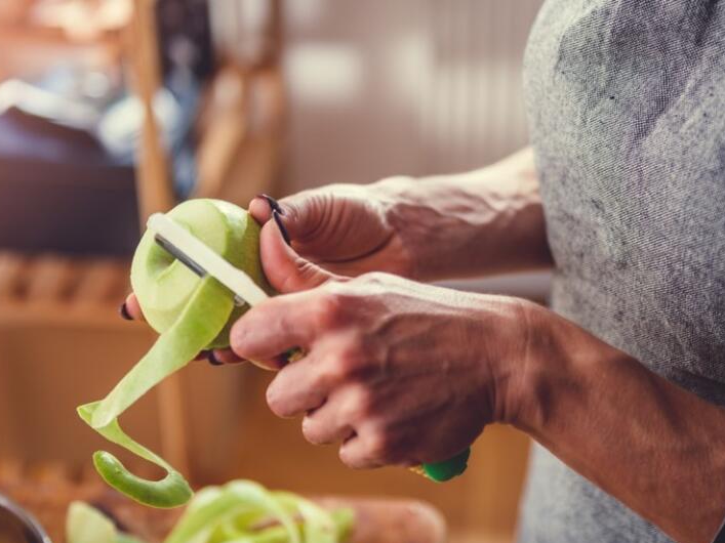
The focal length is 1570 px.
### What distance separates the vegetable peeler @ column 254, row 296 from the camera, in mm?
715 mm

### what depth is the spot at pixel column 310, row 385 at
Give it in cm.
71.2 cm

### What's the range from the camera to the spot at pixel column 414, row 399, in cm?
71.2 cm

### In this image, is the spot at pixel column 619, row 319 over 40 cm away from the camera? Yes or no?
yes

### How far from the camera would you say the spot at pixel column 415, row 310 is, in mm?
722 mm

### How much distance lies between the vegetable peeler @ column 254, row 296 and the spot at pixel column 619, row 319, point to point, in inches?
9.1 in

